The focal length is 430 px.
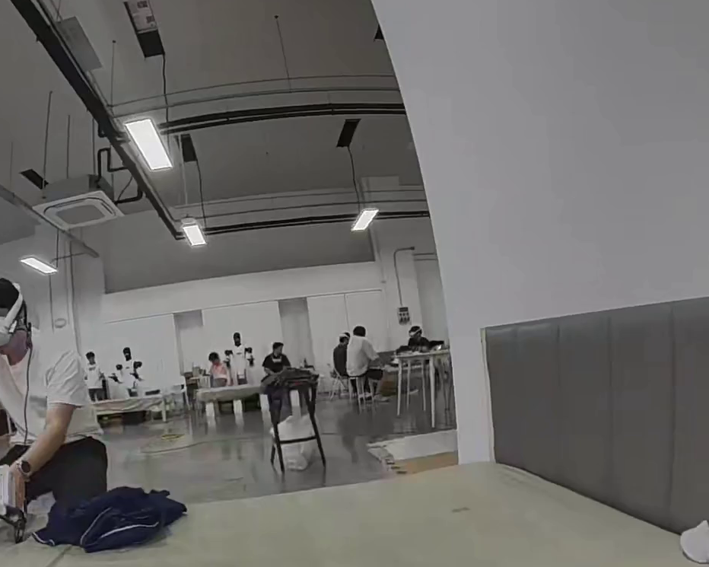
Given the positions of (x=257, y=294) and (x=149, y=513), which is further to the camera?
(x=257, y=294)

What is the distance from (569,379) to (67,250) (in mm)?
9820

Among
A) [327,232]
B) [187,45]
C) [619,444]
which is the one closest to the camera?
[619,444]

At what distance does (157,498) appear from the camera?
2.809 ft

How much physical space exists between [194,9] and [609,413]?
6.092 m

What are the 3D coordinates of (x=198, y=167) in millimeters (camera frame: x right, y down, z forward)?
(-3182, -2585, 8741)

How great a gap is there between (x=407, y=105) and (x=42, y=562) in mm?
2059

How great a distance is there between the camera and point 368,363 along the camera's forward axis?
7212 millimetres

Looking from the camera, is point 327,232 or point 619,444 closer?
point 619,444

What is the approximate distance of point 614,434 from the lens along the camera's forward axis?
0.728 meters

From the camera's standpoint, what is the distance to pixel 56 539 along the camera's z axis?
0.647m

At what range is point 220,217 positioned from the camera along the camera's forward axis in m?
9.537

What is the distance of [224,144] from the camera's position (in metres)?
8.264

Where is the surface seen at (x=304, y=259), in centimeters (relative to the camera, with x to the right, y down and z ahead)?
(-103.6, -52.5, 919.7)

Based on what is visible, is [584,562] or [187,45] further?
[187,45]

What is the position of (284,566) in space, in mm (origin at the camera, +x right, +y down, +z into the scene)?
(-100, 464, 602)

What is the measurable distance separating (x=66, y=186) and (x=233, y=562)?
591.6 cm

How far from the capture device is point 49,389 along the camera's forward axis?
1129mm

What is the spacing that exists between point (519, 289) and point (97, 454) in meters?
1.480

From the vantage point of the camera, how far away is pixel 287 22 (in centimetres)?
542.6

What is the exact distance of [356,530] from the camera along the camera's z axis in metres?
0.748

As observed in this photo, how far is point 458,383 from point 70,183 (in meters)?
5.607

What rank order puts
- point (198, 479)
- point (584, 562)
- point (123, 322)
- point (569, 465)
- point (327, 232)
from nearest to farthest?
point (584, 562)
point (569, 465)
point (198, 479)
point (123, 322)
point (327, 232)
